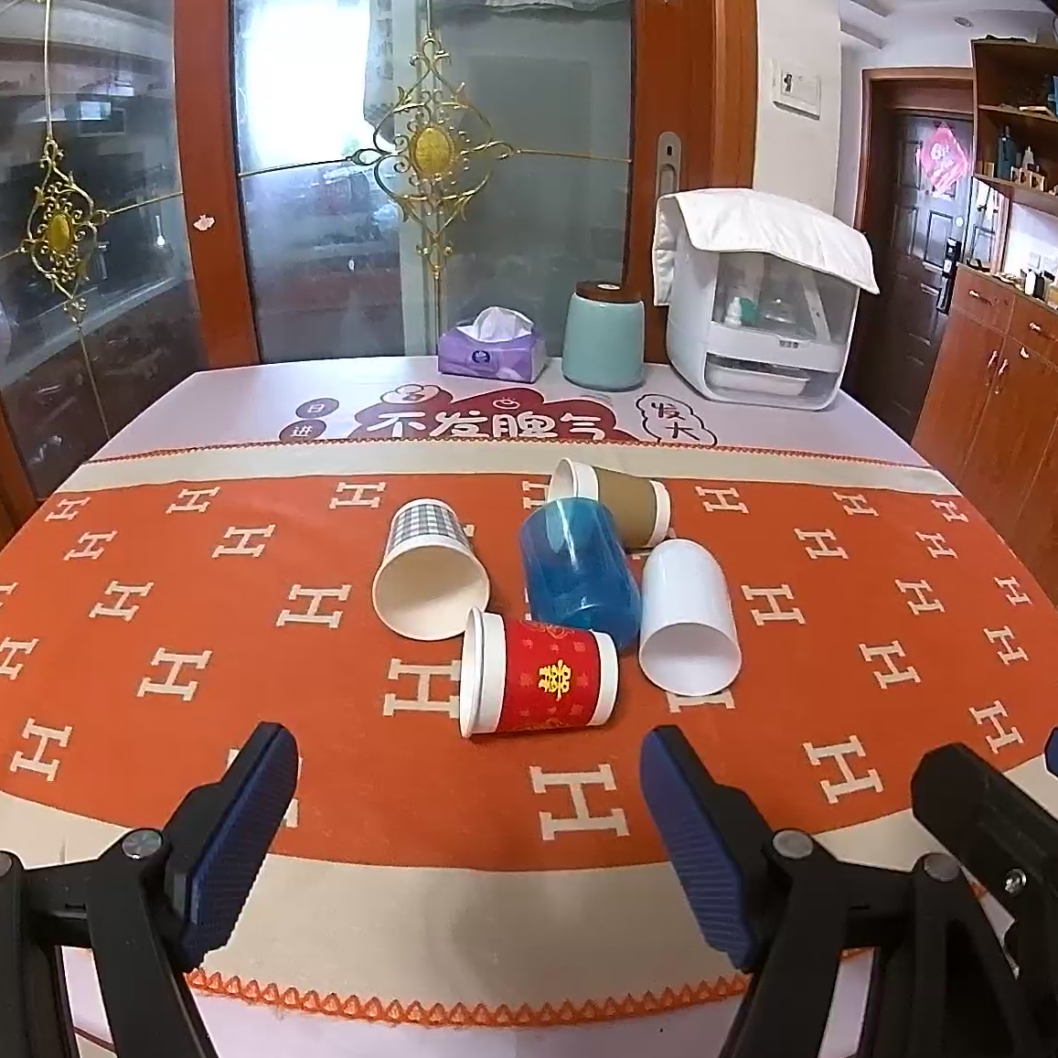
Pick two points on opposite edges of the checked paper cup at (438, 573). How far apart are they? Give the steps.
Actual size ≈ 7.3 cm
Edge pixels: (382, 556), (490, 590)
Size in the image = √((490 − 382)² + (590 − 556)²) = 113 px
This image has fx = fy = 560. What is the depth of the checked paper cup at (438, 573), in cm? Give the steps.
Depth = focal length × actual size ÷ size in the image = 560 × 7.3 ÷ 113 = 36.2 cm
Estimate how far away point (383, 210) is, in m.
0.72
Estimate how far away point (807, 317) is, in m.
0.62
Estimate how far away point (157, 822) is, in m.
0.26
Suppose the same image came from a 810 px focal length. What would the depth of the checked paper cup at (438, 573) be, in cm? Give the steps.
Depth = focal length × actual size ÷ size in the image = 810 × 7.3 ÷ 113 = 52.3 cm
